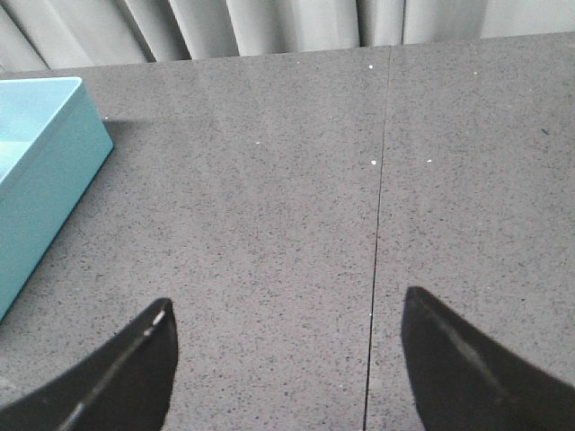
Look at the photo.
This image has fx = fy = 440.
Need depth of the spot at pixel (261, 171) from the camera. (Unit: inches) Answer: About 20.2 in
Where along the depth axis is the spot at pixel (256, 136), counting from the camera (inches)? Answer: About 21.9 in
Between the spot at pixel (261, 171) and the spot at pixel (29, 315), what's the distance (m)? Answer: About 0.280 m
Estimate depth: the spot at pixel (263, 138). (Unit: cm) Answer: About 54.9 cm
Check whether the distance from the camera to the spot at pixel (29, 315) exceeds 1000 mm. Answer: No
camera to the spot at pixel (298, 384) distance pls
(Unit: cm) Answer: About 35.3 cm
